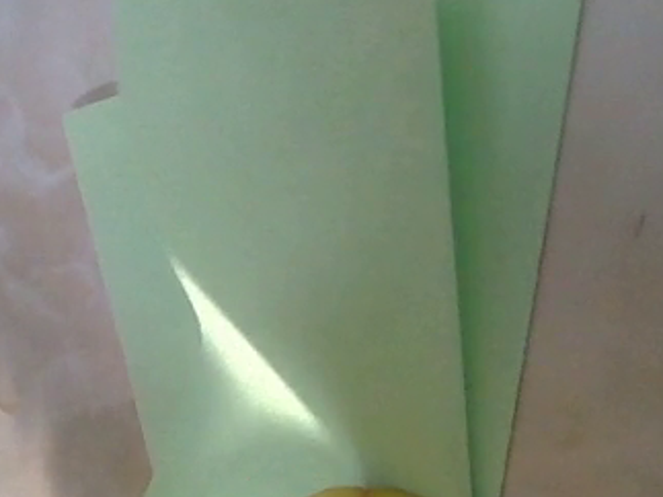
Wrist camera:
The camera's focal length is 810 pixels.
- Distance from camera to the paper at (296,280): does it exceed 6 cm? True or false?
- True
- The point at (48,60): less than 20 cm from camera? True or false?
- True
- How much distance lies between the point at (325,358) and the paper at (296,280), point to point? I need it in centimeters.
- Just about 0.9 cm.
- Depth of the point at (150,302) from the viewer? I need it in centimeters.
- It's roughly 11.3 cm from the lens.
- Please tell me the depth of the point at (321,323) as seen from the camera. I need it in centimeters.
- The camera is 9.0 cm from the point at (321,323).
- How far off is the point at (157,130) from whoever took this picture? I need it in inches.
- It's roughly 4.0 in from the lens.
